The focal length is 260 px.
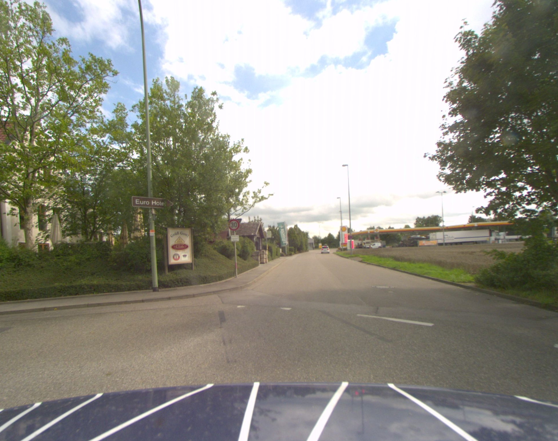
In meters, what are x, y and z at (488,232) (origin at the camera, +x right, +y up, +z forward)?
(53.70, -3.70, 72.95)

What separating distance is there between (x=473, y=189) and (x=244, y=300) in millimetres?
9080

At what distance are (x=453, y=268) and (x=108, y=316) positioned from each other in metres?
16.2

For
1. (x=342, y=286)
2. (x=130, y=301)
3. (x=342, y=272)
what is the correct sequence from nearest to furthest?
(x=130, y=301)
(x=342, y=286)
(x=342, y=272)

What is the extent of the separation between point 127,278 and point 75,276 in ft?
5.25

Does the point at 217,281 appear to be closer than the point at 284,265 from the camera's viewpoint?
Yes

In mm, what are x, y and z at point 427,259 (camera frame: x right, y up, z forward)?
(9656, -2652, 17939)

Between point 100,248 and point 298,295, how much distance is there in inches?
303

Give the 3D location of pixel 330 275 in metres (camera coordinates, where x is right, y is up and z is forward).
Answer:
(3.07, -3.42, 16.12)

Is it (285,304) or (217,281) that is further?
(217,281)

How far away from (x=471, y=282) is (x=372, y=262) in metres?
12.8

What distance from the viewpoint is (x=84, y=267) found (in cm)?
864

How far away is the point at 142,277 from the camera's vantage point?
8994 millimetres

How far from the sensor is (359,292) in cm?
1005

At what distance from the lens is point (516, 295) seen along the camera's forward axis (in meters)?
8.07

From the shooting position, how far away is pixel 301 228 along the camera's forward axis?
223 feet

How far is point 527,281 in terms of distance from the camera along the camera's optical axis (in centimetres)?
818

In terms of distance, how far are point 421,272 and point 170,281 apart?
1277 centimetres

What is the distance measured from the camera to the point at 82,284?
25.7 ft

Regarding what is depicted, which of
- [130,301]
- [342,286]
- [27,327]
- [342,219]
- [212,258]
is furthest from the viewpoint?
[342,219]

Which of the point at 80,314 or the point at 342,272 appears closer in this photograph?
the point at 80,314

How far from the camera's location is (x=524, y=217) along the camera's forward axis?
9318mm

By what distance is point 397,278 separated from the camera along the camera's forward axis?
14.2m
